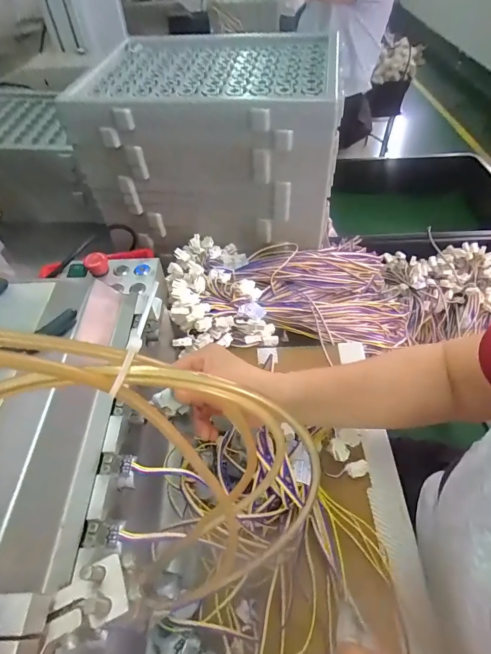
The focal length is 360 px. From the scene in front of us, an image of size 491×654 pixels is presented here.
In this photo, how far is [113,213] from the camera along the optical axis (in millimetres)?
644

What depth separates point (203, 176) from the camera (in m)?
0.569

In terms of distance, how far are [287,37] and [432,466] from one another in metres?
0.743

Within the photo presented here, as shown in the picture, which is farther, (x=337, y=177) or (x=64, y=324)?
(x=337, y=177)

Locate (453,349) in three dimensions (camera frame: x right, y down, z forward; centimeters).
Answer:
(20.8, 2.3, 36.1)

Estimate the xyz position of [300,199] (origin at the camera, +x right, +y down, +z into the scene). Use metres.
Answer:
(0.091, -0.209, 0.595)

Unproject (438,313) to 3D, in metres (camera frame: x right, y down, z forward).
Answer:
(0.456, -0.032, 0.856)

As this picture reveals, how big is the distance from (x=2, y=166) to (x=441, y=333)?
1.022 meters

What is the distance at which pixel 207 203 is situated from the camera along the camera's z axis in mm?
612

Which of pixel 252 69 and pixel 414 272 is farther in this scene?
pixel 414 272

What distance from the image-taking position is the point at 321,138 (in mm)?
494

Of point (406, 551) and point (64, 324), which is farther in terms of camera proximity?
point (406, 551)

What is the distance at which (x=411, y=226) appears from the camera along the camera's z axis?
144.8 cm

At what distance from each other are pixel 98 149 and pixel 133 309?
34.1 centimetres

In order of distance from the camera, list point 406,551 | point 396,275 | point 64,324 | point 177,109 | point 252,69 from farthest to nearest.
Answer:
point 396,275 → point 252,69 → point 177,109 → point 406,551 → point 64,324

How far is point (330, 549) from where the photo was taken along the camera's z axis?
1.156ft

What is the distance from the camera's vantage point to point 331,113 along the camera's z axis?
0.471 metres

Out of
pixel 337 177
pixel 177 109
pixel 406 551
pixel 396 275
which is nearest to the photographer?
pixel 406 551

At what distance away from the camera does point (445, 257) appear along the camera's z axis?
2.986 ft

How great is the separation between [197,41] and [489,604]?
0.820 metres

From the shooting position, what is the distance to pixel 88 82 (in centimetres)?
56.4

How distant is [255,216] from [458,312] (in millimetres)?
544

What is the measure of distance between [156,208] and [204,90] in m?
0.196
